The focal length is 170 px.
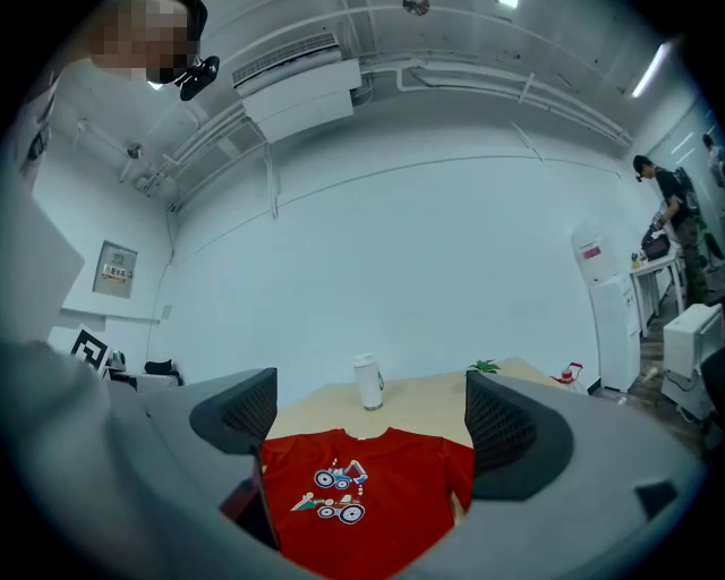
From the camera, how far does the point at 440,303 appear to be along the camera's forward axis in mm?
929

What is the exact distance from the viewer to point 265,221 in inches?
49.29

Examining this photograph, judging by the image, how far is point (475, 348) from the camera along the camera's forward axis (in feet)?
2.783

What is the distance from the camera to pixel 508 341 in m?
0.817

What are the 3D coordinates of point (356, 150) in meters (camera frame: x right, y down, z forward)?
(-0.060, -1.220, 1.265)

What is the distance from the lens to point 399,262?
101.2 cm

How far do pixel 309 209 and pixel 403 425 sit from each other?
4.488ft

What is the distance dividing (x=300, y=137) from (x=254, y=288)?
1674mm

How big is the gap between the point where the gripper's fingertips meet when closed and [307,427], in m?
0.555

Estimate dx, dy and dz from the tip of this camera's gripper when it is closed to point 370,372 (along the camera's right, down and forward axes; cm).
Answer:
(3.4, 22.7, 43.7)

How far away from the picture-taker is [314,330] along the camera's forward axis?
1017mm

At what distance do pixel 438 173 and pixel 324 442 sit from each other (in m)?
1.610

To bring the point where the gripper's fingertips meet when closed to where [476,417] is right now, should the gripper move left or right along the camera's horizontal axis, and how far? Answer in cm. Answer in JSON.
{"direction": "right", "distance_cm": 6.2}

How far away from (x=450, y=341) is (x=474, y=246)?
1.987ft

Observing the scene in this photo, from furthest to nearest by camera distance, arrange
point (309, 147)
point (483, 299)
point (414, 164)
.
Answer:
point (309, 147), point (414, 164), point (483, 299)

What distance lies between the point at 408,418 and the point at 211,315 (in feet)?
5.382

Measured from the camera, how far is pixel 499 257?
3.000 feet

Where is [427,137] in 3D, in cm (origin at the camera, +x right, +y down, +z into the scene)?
(57.7, -135.5, 118.5)

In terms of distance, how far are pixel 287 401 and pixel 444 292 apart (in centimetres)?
120.6

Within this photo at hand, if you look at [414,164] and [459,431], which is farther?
[414,164]

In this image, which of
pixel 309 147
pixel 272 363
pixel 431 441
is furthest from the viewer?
pixel 309 147

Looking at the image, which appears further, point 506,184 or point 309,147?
point 309,147

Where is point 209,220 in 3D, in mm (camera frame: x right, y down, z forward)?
(-1670, -745, 1414)

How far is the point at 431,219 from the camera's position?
1033 mm

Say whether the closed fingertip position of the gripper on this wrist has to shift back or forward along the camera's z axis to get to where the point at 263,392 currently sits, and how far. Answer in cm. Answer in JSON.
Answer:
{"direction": "back", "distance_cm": 3.9}

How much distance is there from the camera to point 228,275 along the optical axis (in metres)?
1.224

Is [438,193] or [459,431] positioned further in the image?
[438,193]
